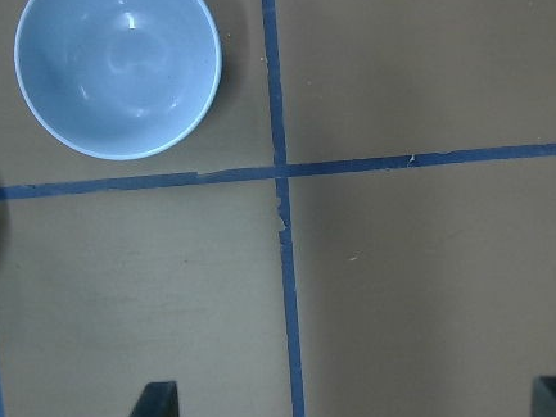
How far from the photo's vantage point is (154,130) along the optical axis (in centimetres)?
43.0

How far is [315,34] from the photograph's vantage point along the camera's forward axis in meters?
0.441

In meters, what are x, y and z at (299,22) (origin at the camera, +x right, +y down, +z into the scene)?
(0.016, -0.140, 0.441)

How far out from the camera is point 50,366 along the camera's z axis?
0.492m

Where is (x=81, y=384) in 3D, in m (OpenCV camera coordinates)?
(-0.158, 0.141, 0.494)

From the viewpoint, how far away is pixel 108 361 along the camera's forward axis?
49.0 centimetres

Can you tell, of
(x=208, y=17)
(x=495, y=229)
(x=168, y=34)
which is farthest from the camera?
(x=495, y=229)

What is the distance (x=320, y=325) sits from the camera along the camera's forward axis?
480 mm

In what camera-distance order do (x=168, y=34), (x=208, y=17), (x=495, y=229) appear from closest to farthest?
1. (x=208, y=17)
2. (x=168, y=34)
3. (x=495, y=229)

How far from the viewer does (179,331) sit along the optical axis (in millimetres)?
484

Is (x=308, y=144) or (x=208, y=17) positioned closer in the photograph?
(x=208, y=17)

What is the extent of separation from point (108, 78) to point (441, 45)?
0.818ft

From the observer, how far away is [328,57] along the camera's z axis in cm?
44.4

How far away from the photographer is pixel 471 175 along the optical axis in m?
0.456

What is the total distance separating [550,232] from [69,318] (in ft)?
1.266

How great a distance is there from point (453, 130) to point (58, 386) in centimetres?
37.5

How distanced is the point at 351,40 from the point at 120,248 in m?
0.240

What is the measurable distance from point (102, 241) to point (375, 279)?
0.711 ft

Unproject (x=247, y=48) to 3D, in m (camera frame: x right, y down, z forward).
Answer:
(-0.023, -0.121, 0.445)

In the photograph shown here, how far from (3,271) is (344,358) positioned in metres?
0.279

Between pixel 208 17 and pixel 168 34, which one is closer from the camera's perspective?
pixel 208 17

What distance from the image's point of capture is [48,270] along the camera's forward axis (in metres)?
0.479

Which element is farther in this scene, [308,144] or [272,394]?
[272,394]
